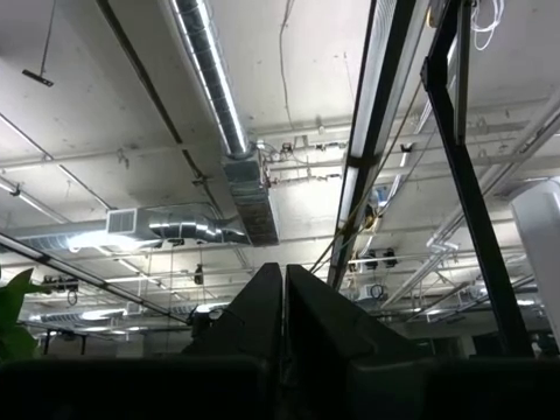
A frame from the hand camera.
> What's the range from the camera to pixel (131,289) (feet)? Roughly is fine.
roughly 15 ft
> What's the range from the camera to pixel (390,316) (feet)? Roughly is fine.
roughly 17 ft
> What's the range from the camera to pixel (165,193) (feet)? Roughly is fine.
roughly 10 ft
